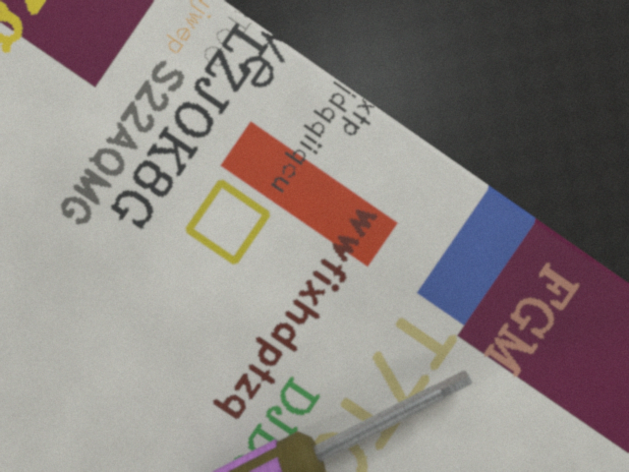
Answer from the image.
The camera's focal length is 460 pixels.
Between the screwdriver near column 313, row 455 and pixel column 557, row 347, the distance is 8.8 cm.
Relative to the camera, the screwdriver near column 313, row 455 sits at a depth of 13.7 cm.
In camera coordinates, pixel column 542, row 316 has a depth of 15.2 cm.
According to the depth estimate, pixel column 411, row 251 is 15.1 cm from the camera.
